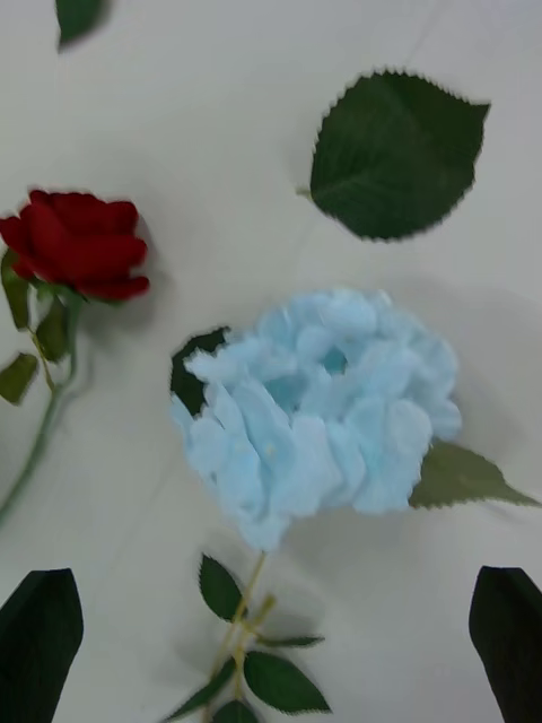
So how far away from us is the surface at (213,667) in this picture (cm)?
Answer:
Close to 30.0 cm.
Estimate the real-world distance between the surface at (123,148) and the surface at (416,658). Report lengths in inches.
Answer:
I get 15.7 in.
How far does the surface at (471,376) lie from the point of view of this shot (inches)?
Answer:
Its depth is about 10.0 in.
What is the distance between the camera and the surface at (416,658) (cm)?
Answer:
25.7 cm or so.
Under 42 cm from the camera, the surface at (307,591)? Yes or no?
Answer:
yes
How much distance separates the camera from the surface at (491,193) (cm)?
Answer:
Somewhere near 25.3 cm.
